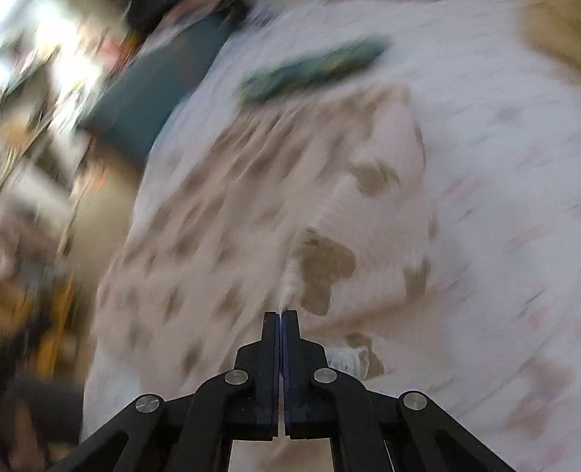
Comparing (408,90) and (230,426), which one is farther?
(408,90)

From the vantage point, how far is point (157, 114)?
1.982 ft

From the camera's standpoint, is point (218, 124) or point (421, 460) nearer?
point (421, 460)

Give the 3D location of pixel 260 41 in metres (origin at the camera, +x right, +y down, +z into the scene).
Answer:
(-0.104, -0.706, 0.867)

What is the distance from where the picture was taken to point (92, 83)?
6.727 ft

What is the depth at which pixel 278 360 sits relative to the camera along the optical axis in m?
0.092

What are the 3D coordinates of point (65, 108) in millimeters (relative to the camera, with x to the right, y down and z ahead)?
(-2052, -1207, 1847)

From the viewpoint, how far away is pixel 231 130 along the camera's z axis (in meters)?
0.510

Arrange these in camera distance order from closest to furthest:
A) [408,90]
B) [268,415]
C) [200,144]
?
1. [268,415]
2. [408,90]
3. [200,144]

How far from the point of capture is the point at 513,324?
17.5 centimetres

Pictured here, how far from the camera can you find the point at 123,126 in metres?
0.502

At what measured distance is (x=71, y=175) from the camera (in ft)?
6.792

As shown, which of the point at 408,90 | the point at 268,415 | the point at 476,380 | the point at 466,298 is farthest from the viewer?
the point at 408,90

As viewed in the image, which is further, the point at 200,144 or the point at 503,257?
the point at 200,144

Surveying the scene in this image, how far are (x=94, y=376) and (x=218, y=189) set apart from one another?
354 millimetres

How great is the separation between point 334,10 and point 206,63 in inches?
19.73

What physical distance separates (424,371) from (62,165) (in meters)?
2.927

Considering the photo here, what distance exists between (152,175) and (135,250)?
0.682ft

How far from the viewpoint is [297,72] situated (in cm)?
48.8

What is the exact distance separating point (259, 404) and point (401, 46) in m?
0.646

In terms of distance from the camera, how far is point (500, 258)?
8.24 inches

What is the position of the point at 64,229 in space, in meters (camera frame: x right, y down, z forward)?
(-1.815, -0.070, 1.795)

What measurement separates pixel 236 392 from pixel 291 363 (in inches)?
0.92
